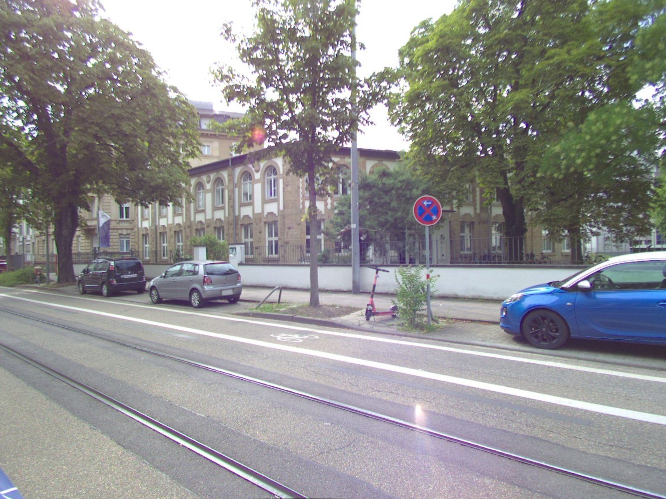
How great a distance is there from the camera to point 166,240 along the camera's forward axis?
114 feet

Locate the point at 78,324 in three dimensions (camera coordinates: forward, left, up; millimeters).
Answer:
(9306, 5949, -1694)

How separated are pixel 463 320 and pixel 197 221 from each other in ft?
85.4

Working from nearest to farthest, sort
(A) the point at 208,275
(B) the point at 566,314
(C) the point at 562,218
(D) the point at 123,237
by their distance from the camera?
(B) the point at 566,314, (A) the point at 208,275, (C) the point at 562,218, (D) the point at 123,237

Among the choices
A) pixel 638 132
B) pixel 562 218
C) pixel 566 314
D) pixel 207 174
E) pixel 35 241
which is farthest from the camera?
pixel 35 241

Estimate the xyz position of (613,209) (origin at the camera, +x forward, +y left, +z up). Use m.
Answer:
(16.62, -10.65, 1.50)

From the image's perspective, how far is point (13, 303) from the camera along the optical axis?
47.1 ft

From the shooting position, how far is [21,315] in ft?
35.7

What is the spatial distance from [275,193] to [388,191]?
8.78m

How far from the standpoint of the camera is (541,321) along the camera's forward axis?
7.16 metres

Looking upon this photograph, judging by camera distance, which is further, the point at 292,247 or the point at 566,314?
the point at 292,247

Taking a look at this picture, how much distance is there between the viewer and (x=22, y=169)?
2240 cm

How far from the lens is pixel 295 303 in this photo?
41.2ft

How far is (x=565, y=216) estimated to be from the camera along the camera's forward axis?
691 inches

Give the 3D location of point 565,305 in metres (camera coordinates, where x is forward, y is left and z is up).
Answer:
(6.60, -3.52, -0.83)

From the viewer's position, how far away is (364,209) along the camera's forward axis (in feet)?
65.0

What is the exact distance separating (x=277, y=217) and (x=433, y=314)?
1730cm

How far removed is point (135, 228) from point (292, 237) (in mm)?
20093

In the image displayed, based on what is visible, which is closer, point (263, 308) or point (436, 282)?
point (263, 308)

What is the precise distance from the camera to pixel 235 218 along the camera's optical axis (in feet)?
93.3

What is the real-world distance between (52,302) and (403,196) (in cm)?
1543

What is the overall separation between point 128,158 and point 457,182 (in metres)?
16.0
